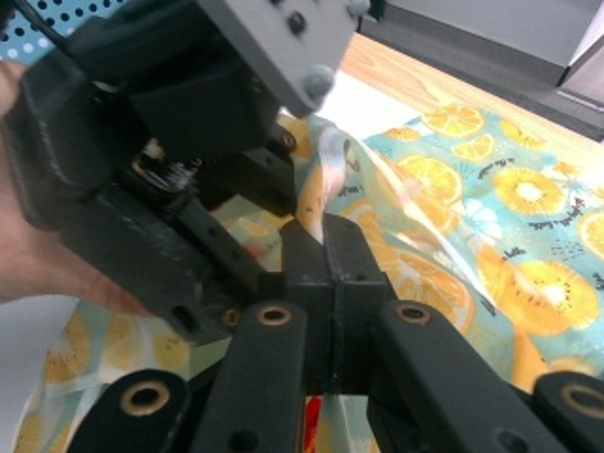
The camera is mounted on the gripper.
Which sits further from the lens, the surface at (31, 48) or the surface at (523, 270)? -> Probably the surface at (31, 48).
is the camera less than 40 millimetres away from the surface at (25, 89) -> no
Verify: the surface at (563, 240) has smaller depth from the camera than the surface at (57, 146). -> no
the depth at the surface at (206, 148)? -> 109 millimetres.
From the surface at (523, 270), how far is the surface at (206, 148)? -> Roughly 224 millimetres.
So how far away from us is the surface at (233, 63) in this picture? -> Around 92 millimetres.
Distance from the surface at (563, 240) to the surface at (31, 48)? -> Just about 487 millimetres.
